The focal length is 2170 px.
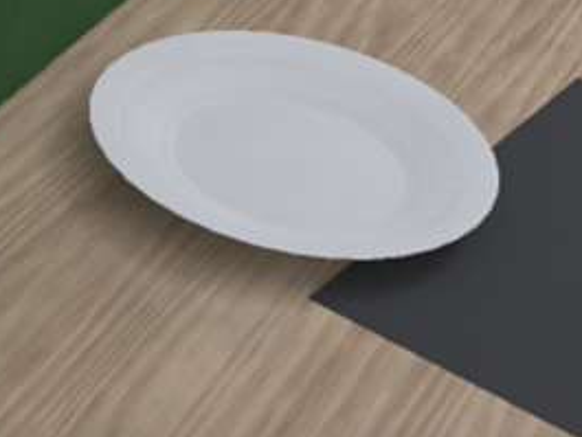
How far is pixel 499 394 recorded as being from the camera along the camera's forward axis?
109.3cm

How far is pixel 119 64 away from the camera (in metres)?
1.249

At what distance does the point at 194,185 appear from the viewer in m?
1.190

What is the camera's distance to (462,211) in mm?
1197

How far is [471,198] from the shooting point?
47.65 inches

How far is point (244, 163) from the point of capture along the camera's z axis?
1.220 m

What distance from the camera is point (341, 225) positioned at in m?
1.187

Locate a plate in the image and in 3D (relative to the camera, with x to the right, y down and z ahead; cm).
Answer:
(293, 143), at (0.1, -4.3, 124.8)

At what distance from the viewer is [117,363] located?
105.5 cm
